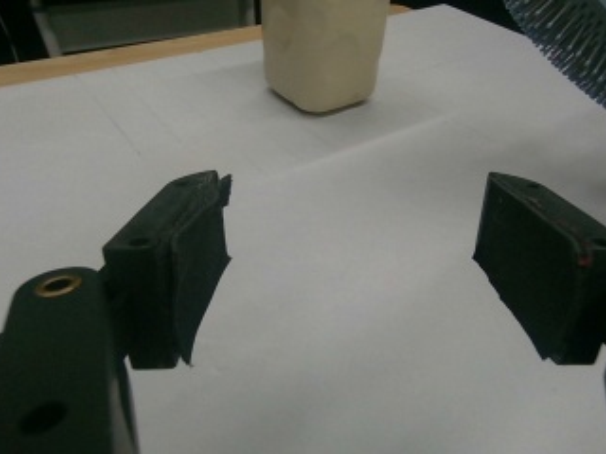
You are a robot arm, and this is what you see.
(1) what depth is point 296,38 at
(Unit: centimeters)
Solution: 30.3
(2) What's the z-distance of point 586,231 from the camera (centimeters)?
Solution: 7.5
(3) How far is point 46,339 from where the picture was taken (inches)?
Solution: 2.4
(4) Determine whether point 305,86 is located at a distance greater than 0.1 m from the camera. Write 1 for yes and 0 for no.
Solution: 1
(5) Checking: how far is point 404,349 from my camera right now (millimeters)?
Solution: 186
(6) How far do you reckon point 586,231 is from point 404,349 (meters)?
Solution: 0.124
